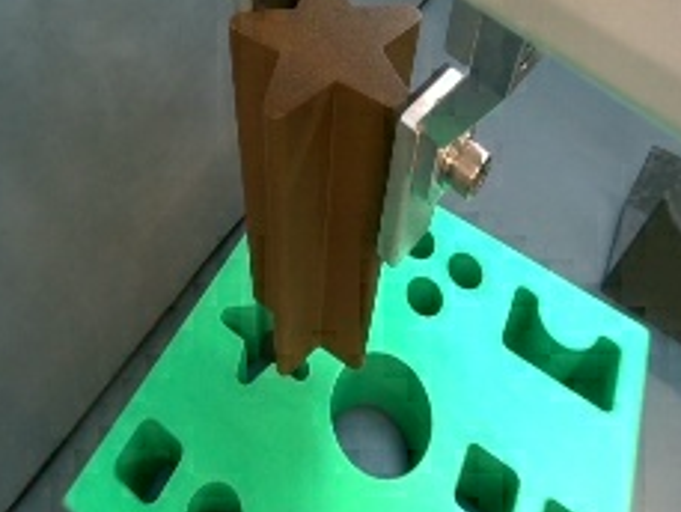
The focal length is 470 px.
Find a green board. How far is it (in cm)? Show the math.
Position in the image: (515, 394)
Endpoints: (114, 425), (637, 425)
Size in pixels = 637 − 114 = 523 px
Real size ≈ 26.8 cm
Depth = focal length × real size ÷ size in pixels = 470 × 26.8 ÷ 523 = 24.1 cm
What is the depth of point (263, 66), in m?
0.125
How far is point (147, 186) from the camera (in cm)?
30.6
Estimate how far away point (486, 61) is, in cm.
10.1
